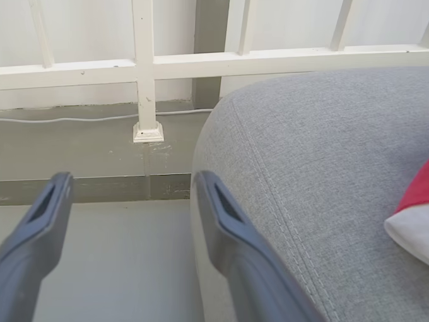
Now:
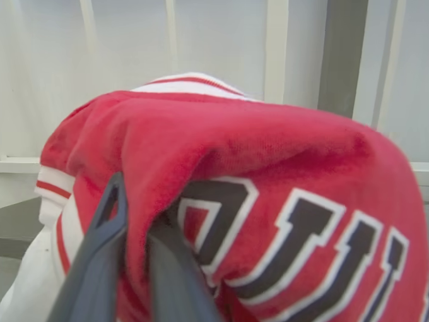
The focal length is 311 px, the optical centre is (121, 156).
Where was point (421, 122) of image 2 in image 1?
[290, 12]
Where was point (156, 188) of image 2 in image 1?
moved
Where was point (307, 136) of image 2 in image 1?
moved
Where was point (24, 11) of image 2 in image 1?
out of view
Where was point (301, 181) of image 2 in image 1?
out of view
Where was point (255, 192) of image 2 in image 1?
out of view
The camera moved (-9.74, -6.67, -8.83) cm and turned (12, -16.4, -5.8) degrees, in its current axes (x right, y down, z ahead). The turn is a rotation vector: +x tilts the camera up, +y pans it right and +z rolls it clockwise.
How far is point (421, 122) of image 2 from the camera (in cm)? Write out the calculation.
In image 1: (290, 12)
Lens distortion: too large to triangulate
Depth by eye ≈ 73.9 cm
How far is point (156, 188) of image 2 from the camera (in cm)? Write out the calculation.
In image 1: it moved, so can't triangulate
Depth by eye ≈ 8.4 cm
